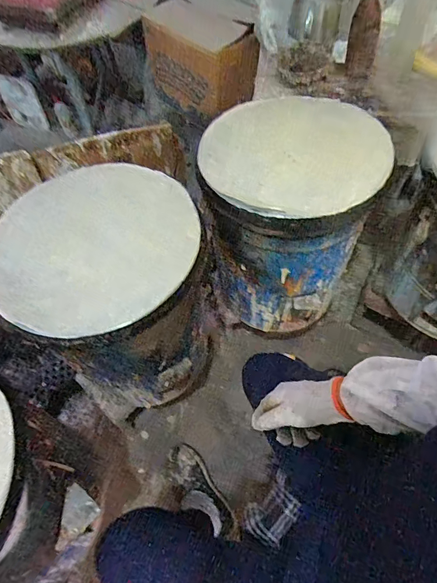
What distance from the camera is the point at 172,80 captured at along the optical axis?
1.40 m

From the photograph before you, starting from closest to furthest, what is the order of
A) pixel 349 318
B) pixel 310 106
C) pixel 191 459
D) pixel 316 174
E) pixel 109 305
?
1. pixel 109 305
2. pixel 316 174
3. pixel 310 106
4. pixel 191 459
5. pixel 349 318

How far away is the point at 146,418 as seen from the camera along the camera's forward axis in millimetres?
1210

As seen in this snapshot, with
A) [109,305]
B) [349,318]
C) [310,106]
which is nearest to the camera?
[109,305]

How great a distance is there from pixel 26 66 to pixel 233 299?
1935mm

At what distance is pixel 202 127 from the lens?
1486 mm

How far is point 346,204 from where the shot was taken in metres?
0.70

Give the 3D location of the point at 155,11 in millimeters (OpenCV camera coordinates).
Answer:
(-214, -947, 1283)

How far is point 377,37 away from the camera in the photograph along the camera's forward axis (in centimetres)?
100.4

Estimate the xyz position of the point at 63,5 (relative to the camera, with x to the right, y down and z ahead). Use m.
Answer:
(-0.589, -1.084, 1.435)

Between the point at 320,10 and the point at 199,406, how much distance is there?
115.7 centimetres

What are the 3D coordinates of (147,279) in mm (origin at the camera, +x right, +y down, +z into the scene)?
(-122, -21, 654)

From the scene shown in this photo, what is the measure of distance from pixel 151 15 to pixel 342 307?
1213 mm

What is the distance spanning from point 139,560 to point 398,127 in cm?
113.2

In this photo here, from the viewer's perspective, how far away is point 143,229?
0.70 meters

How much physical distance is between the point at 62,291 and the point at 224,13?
122.5cm

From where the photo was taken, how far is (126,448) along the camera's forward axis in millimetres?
1150

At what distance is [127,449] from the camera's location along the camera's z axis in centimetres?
115.0

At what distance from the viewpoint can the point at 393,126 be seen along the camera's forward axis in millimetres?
996

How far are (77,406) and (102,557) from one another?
2.236ft

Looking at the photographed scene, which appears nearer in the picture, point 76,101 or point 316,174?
point 316,174

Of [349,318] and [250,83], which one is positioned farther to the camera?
[349,318]
